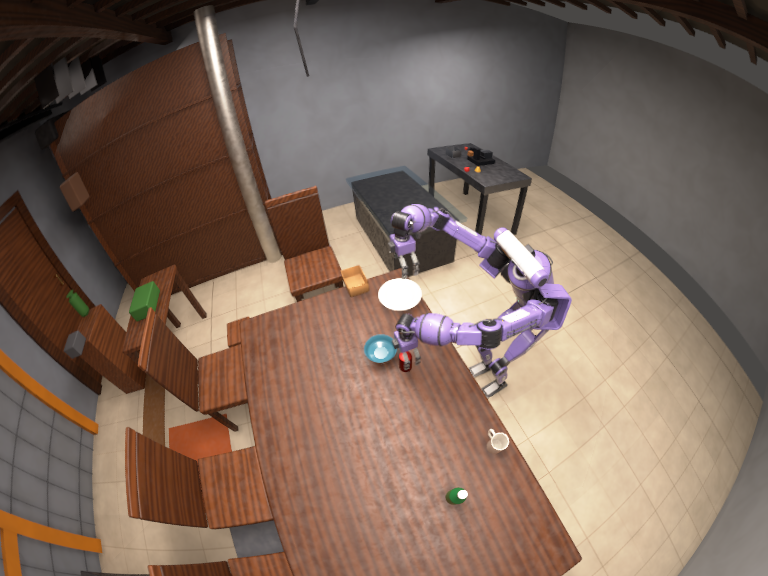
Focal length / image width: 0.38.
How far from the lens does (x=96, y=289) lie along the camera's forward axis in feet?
8.28

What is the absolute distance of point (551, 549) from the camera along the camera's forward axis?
29.08 inches

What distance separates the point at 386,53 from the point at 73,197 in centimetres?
371.1

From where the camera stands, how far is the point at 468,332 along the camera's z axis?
3.362 feet

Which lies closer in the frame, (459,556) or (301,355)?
(459,556)

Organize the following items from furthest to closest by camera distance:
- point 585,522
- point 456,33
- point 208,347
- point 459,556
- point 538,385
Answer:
point 456,33
point 208,347
point 538,385
point 585,522
point 459,556

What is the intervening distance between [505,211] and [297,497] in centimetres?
398.8

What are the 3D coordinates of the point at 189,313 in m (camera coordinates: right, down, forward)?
(-2.210, 0.290, 2.825)

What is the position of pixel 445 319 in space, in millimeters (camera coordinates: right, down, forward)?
(230, 118, 1079)

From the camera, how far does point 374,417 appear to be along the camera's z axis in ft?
4.18

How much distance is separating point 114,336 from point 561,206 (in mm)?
5917

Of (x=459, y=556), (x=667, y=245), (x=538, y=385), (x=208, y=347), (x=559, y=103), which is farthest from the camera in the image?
(x=559, y=103)

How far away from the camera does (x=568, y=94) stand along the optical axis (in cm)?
372.5

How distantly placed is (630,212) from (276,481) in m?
5.62

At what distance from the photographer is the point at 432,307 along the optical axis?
8.870 ft

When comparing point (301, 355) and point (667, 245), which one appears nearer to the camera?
point (301, 355)

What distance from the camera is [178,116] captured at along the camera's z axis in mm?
1871

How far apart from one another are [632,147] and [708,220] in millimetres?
1652

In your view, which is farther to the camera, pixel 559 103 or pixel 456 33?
pixel 559 103

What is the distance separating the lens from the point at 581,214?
3.73 meters

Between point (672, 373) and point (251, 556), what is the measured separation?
3765 millimetres

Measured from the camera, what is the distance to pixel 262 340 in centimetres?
160.7

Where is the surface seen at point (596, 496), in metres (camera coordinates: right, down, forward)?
(1.547, 1.518, 1.351)
